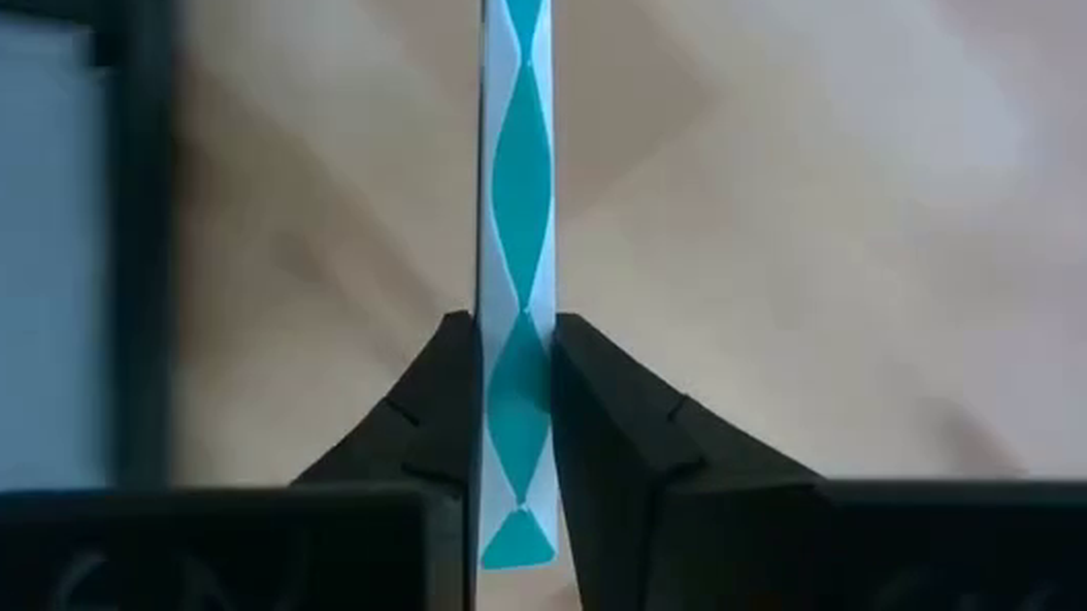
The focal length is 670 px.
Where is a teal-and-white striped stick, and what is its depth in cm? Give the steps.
Position in the image: (516, 170)
Edge pixels: (478, 218), (552, 218)
Span in pixels = 552 − 478 = 74 px
Actual span ≈ 1.1 cm
Distance = focal length × actual span / span in pixels = 670 × 1.1 / 74 = 10.0 cm
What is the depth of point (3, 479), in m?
0.169
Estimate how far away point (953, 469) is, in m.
0.173
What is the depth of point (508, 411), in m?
0.096
